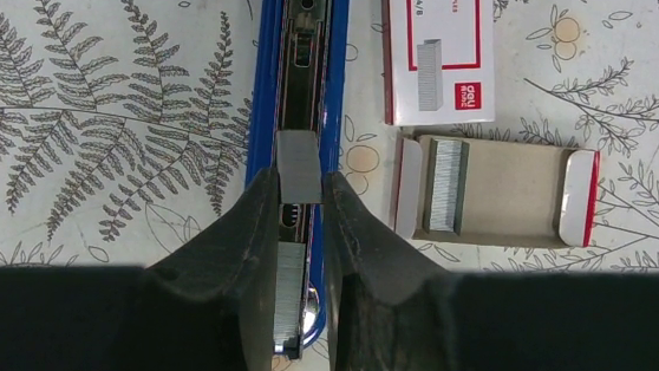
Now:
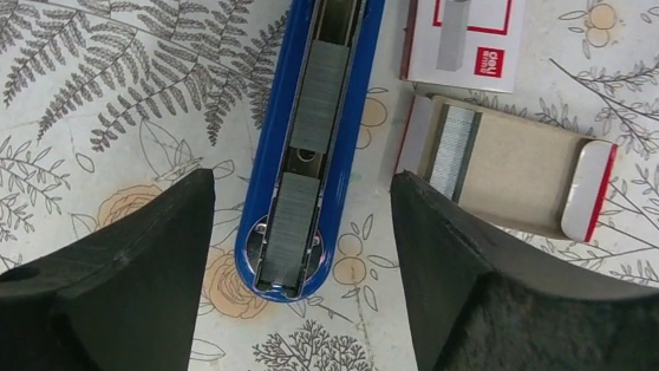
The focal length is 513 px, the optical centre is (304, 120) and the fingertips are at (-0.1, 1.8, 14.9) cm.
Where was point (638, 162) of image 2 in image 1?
[621, 161]
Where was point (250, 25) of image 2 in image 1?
[234, 95]
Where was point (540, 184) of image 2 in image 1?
[534, 198]
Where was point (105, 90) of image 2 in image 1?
[105, 181]
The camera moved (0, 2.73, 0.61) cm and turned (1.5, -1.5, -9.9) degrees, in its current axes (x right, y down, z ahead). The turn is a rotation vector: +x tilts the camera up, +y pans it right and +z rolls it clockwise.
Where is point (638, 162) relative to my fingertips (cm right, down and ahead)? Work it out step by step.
Same point in image 1: (621, 161)
Lens distortion: small
Without the rotation = (621, 161) rotated by (-1.5, 1.5, 9.9) degrees = (628, 232)
Disparity in y = 232 - 162 = 70 px
Pixels from centre = 232 - 120 = 112 px
Depth = (focal length · move down - pixels from centre · move ahead) / disparity = (513 · 2.73 - 112 · 0.61) / 70 = (1400.49 - 68.32) / 70 = 1332.17 / 70 = 19.0 cm
Right of the camera = (x - centre x) · depth / focal length = (638 - 304) · 19.0 / 513 = 12.4 cm
Down from the camera = (y - centre y) · depth / focal length = (162 - 120) · 19.0 / 513 = 1.6 cm
Offset = (right, down, depth) - fingertips = (12.4, 1.6, 19.0) - (-0.1, 1.8, 14.9) = (12.5, -0.2, 4.1) cm
Between the fingers? no
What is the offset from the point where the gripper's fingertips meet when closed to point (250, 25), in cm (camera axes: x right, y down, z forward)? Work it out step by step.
Same point in image 1: (234, 95)
Lens distortion: small
Without the rotation = (234, 95) rotated by (-1.5, 1.5, 9.9) degrees = (252, 98)
Disparity in y = 98 - 25 = 73 px
Pixels from centre = 98 - 120 = -22 px
Depth = (focal length · move down - pixels from centre · move ahead) / disparity = (513 · 2.73 - (-22) · 0.61) / 73 = (1400.49 - (-13.42)) / 73 = 1413.91 / 73 = 19.4 cm
Right of the camera = (x - centre x) · depth / focal length = (250 - 304) · 19.4 / 513 = -2.0 cm
Down from the camera = (y - centre y) · depth / focal length = (25 - 120) · 19.4 / 513 = -3.6 cm
Offset = (right, down, depth) - fingertips = (-2.0, -3.6, 19.4) - (-0.1, 1.8, 14.9) = (-1.9, -5.4, 4.5) cm
Between the fingers? no
